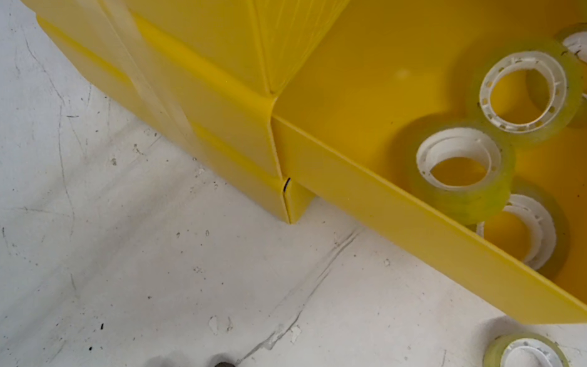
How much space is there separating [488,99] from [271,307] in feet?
0.562

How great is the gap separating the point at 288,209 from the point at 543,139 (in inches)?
5.34

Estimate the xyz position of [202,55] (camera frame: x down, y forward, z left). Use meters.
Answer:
(-0.043, 0.159, 0.034)

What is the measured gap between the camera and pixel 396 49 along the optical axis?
9.66 inches

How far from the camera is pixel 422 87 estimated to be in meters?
0.238

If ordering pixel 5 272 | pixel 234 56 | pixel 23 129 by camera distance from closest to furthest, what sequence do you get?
pixel 234 56 < pixel 5 272 < pixel 23 129

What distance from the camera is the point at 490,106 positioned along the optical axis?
0.706 feet

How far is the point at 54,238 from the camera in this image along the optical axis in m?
0.305

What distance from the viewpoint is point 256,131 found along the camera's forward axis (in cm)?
17.8

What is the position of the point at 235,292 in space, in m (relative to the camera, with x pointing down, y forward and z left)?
(0.071, 0.283, 0.041)

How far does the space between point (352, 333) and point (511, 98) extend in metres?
0.156

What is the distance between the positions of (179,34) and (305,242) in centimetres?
17.1

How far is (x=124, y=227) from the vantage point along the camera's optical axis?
30.5 centimetres

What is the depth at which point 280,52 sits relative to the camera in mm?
141

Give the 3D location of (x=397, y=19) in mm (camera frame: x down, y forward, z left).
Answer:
(-84, 252, -57)

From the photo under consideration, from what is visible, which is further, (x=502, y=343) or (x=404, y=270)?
(x=404, y=270)

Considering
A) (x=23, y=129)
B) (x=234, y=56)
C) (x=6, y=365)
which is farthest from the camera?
(x=23, y=129)

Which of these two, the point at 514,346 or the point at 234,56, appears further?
the point at 514,346

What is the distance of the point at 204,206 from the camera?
1.008ft

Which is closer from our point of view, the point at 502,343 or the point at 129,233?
the point at 502,343

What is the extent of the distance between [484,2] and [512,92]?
5.8 centimetres

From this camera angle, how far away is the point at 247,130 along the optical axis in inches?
7.23

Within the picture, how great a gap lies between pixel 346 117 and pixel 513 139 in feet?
0.265
